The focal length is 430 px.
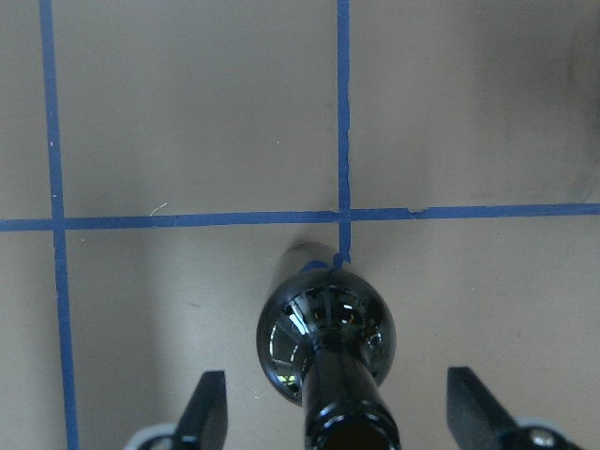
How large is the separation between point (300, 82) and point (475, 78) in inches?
5.80

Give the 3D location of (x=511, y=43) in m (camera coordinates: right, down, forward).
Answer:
(0.173, -0.150, 0.362)

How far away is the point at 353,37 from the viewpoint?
359 millimetres

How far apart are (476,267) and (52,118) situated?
1.251 ft

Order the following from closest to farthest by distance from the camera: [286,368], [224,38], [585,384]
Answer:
[286,368], [224,38], [585,384]

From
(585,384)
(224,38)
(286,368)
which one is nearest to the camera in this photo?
(286,368)

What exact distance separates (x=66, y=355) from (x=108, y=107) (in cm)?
21.7

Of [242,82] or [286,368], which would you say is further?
[242,82]

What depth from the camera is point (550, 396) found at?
387 millimetres

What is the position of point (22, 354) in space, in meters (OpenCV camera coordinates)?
(-0.245, 0.115, 0.374)

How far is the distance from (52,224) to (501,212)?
1.254ft

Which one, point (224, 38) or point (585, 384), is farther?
point (585, 384)

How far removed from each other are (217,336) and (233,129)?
0.178 metres

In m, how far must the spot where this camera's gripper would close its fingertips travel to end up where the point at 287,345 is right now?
0.049

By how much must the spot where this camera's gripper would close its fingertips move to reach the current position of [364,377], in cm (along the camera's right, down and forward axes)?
(1.1, -0.3, 0.1)

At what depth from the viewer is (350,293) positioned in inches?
8.44

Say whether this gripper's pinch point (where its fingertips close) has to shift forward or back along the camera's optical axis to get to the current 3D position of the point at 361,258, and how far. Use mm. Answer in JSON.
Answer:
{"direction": "forward", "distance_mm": 214}

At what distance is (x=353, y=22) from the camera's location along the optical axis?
0.358 meters

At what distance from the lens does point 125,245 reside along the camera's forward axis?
0.369 m

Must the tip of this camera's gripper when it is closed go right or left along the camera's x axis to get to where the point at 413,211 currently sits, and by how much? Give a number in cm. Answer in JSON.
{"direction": "right", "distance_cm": 8.2}

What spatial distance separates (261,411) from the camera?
1.254 ft

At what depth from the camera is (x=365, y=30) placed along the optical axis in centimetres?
35.9

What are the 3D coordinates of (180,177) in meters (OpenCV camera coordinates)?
(-0.105, -0.038, 0.365)

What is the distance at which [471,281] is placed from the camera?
0.377 m

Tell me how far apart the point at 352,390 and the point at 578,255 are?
1.062 feet

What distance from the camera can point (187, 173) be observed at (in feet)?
1.198

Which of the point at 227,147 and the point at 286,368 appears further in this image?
the point at 227,147
